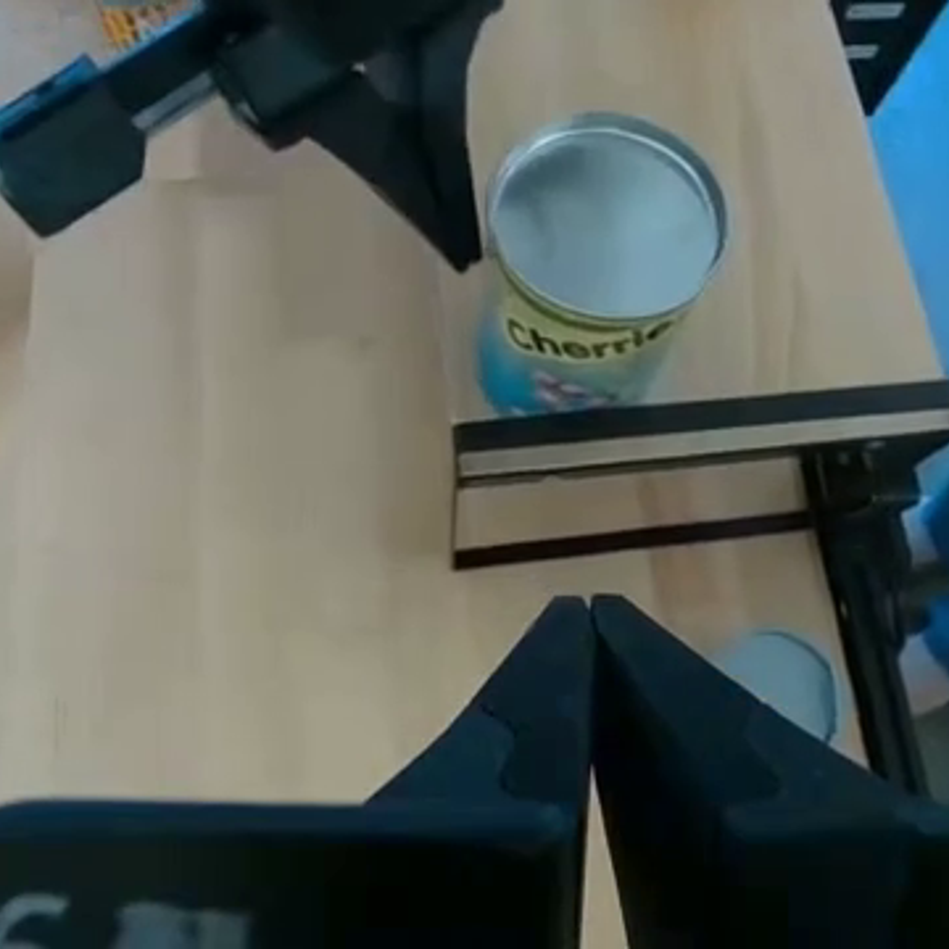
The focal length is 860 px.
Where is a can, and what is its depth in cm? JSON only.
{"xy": [607, 209], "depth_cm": 24.5}
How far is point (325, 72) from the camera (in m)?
0.205
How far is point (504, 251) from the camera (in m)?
0.240
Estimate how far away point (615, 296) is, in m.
0.239
